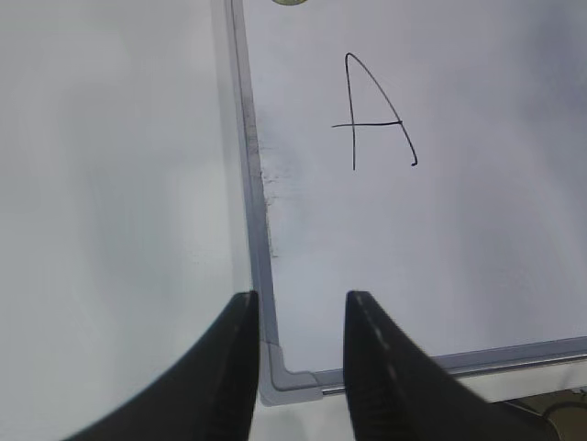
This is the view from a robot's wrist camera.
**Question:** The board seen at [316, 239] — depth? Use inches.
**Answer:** 15.1

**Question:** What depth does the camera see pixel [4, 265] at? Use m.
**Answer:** 0.373

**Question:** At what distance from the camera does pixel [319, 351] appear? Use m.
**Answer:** 0.354

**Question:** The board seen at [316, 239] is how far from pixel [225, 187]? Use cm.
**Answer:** 9.3

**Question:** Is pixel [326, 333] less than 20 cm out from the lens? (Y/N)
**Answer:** N

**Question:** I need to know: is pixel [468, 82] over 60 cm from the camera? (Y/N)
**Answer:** N

